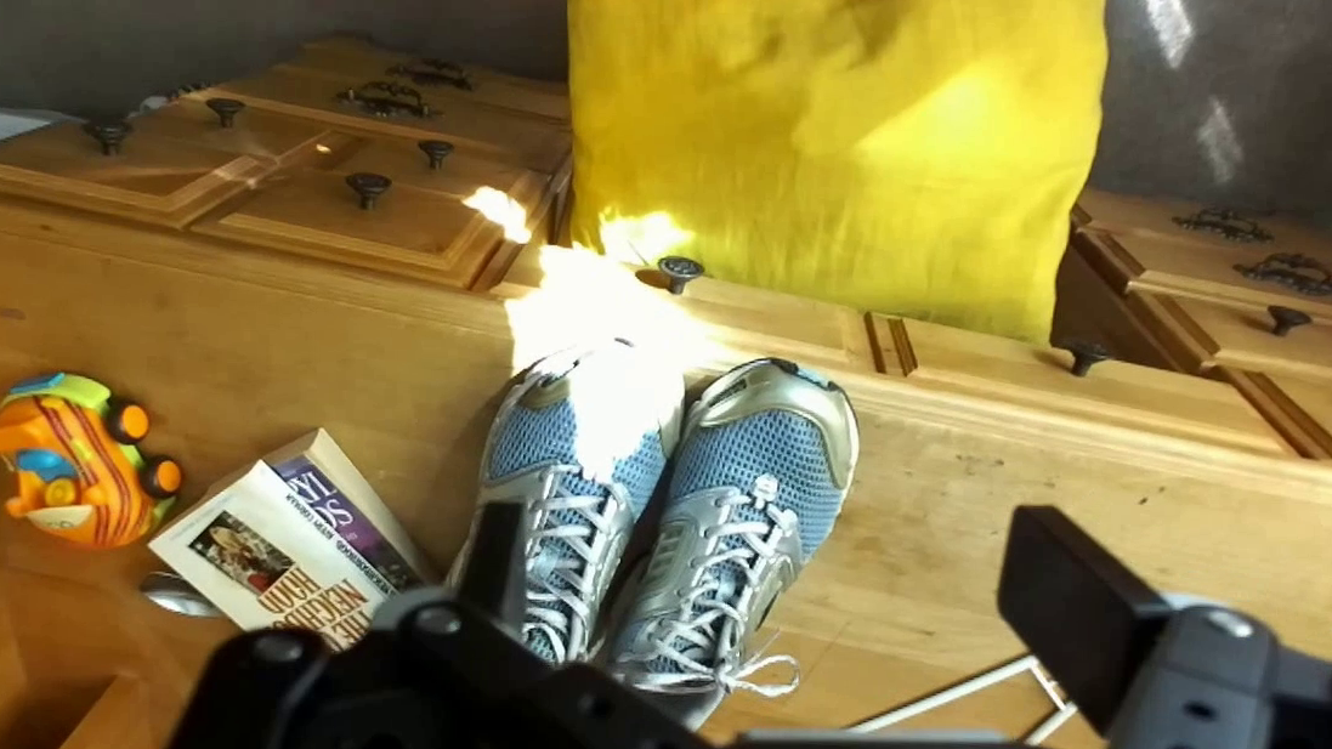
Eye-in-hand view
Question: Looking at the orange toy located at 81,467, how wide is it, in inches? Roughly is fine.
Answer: 4 in

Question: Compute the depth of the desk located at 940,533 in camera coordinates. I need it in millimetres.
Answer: 550 mm

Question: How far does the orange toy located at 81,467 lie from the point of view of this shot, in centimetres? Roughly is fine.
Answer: 56 cm

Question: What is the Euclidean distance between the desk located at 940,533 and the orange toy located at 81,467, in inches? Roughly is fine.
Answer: 21 in

